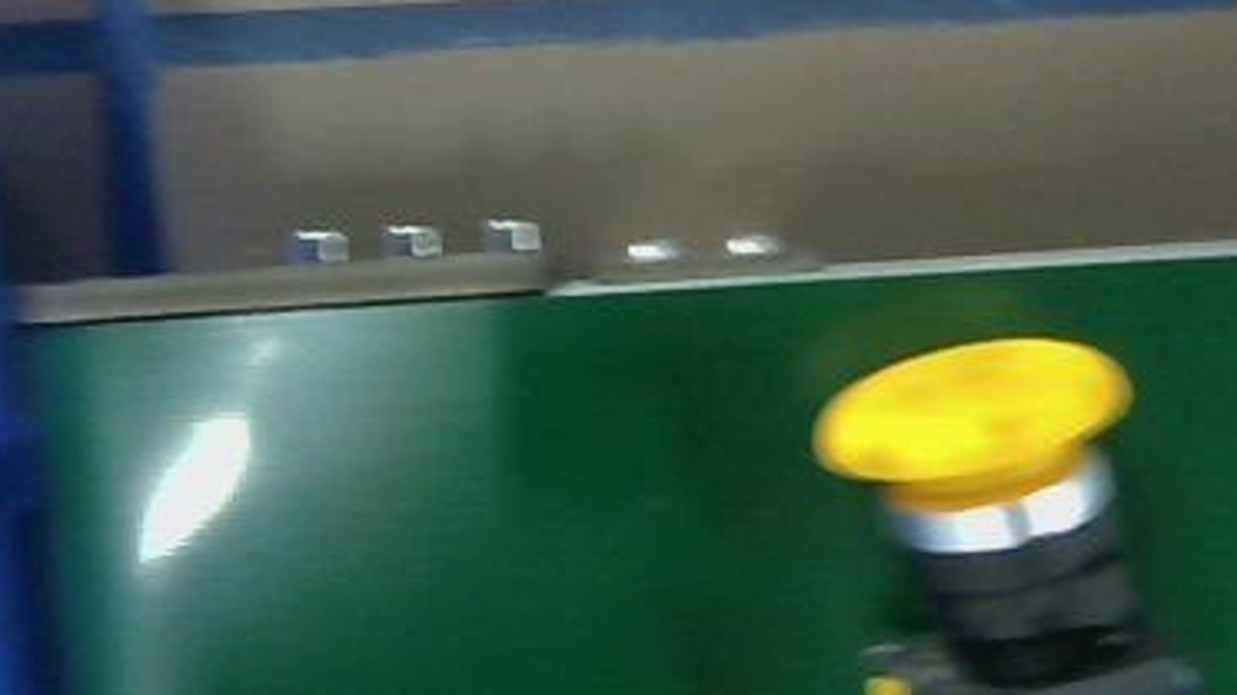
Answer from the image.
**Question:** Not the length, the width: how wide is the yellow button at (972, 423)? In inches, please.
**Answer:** 0.9 inches

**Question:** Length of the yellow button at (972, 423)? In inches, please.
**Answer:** 1.8 inches

